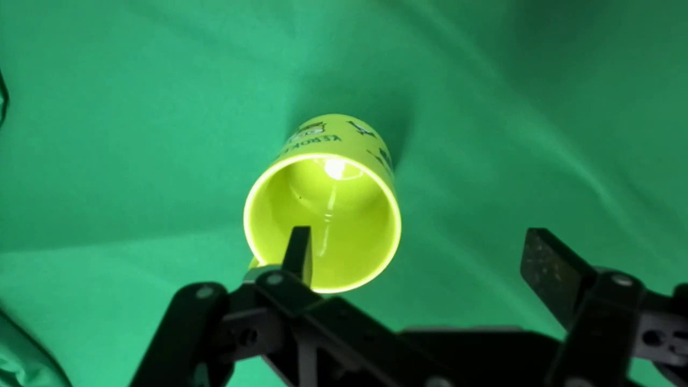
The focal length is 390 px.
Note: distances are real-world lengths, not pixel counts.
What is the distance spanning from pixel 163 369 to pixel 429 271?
0.909ft

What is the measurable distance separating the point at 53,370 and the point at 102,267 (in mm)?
145

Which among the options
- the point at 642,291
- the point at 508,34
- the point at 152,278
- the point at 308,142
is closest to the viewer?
the point at 642,291

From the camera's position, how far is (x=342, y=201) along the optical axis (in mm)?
303

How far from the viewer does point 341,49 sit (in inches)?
10.29

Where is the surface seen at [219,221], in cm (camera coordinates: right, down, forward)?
(-10.4, 2.1, 32.3)

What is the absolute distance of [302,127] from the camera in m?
0.27

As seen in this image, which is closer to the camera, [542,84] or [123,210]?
[542,84]

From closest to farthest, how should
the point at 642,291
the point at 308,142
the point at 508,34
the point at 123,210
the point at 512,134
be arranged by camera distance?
1. the point at 642,291
2. the point at 308,142
3. the point at 508,34
4. the point at 512,134
5. the point at 123,210

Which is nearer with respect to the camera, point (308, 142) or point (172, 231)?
point (308, 142)

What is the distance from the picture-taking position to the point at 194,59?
26.9 cm

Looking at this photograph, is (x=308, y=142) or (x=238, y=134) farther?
(x=238, y=134)

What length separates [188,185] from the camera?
311 millimetres

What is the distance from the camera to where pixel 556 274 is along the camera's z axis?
13.6 centimetres

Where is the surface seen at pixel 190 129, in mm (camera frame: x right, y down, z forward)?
(-115, -48, 291)

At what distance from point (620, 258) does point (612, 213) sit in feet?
0.15

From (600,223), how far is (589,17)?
15.3 centimetres

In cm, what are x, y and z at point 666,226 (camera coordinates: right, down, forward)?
(24.6, 2.4, 30.3)

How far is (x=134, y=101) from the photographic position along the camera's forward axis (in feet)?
0.93

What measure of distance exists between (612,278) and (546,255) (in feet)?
0.09

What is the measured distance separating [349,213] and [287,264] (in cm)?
17.6

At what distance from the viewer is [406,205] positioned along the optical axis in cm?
30.8

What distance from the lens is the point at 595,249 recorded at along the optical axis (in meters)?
0.32
